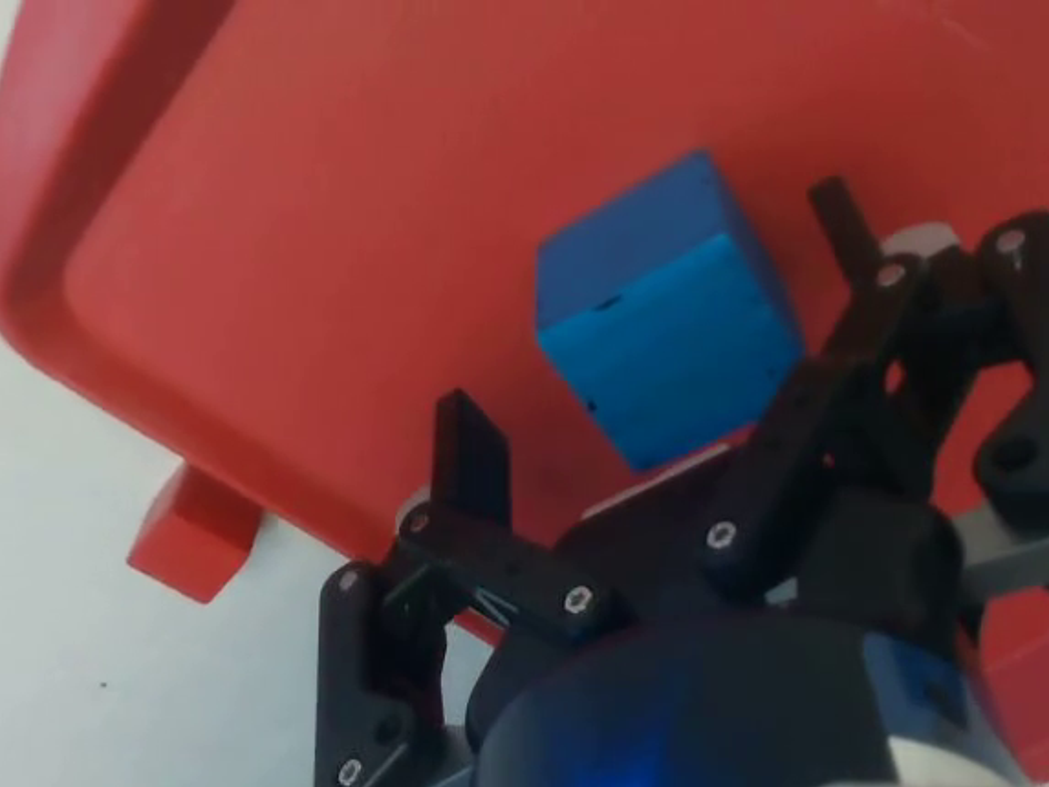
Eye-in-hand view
The blue cube at pixel x=665, y=335 or the red tray at pixel x=319, y=202: which one is farther away from the camera?
red tray

Quick one: is the small red block at pixel x=191, y=537 under 4.6 cm wide?
Yes.

Guess how far the small red block at pixel x=191, y=537 is from the lens. Give it in cm. Number only.
32.9

